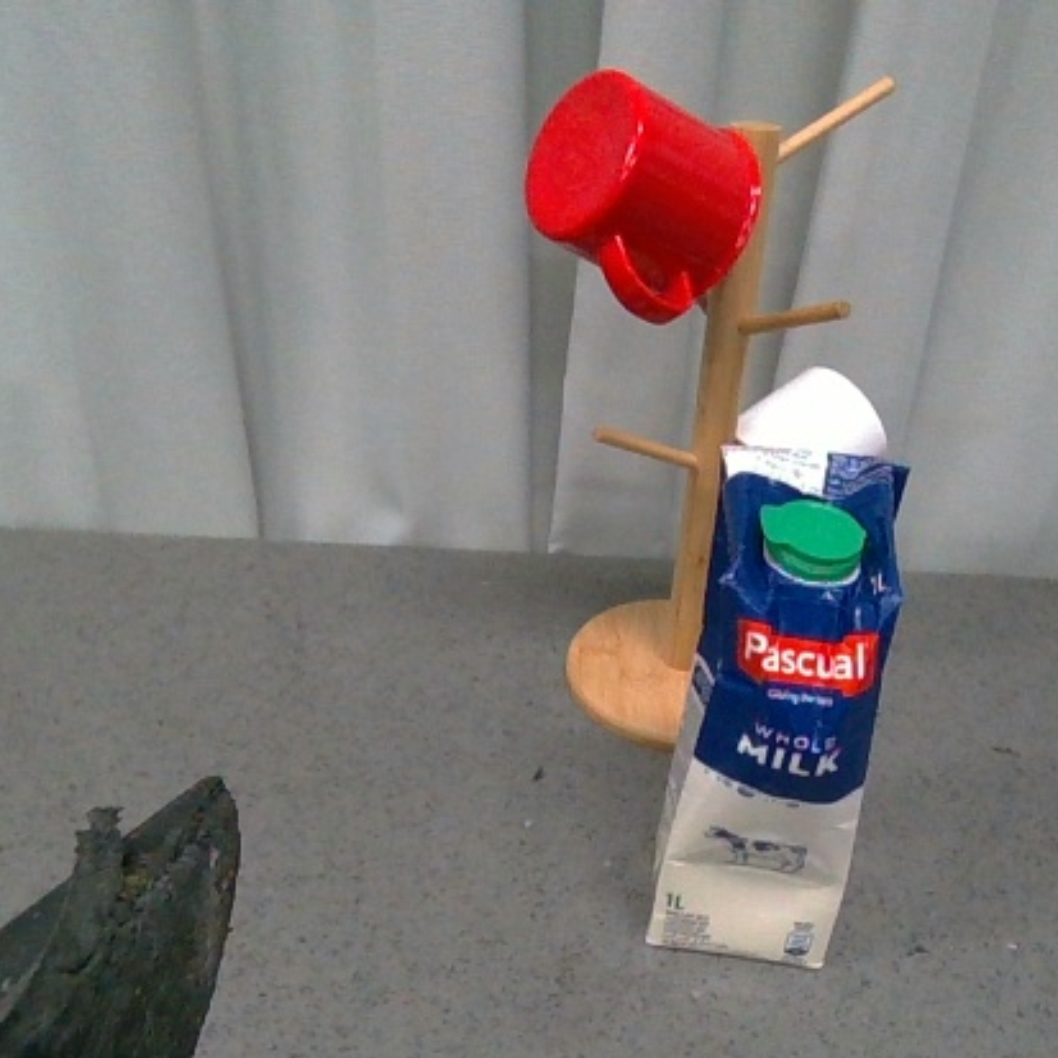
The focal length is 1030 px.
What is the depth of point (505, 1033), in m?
0.39
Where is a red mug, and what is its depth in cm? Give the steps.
Position in the image: (646, 190)
Edge pixels: (553, 107), (730, 262)
Span in pixels = √((730 - 553)² + (262 - 107)²) = 235 px
True span ≈ 9.2 cm
Distance from the camera = focal length · true span / span in pixels = 1030 · 9.2 / 235 = 40.3 cm
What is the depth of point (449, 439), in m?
0.66
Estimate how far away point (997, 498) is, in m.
0.68
